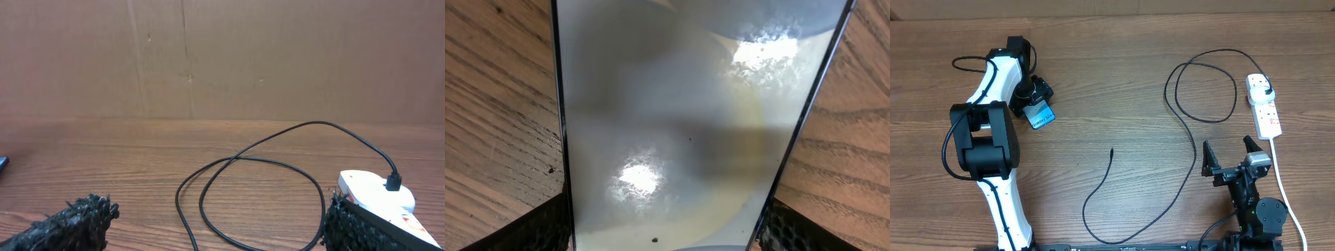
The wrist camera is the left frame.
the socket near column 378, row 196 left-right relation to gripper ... right
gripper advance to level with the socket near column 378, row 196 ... 15 cm
